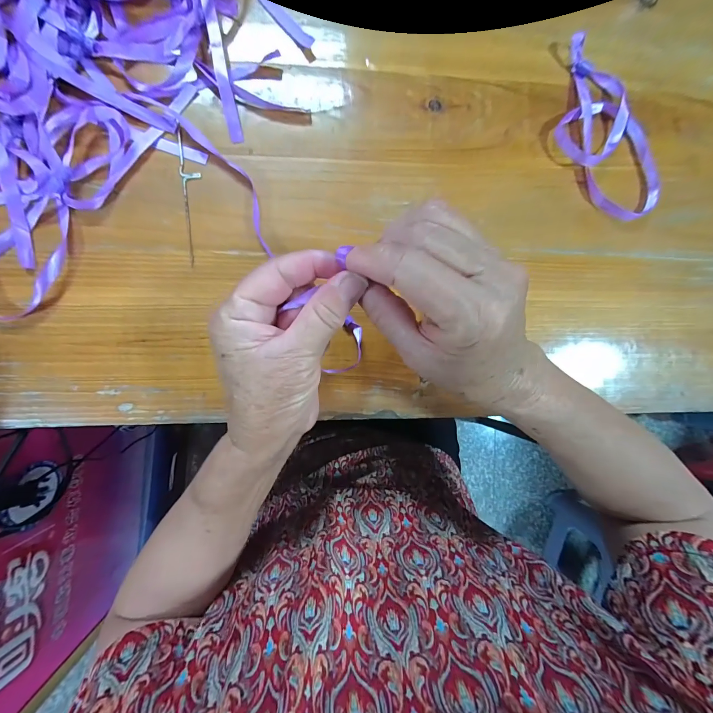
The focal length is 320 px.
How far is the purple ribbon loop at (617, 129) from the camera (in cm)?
28.9
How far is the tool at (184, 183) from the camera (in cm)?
26.4
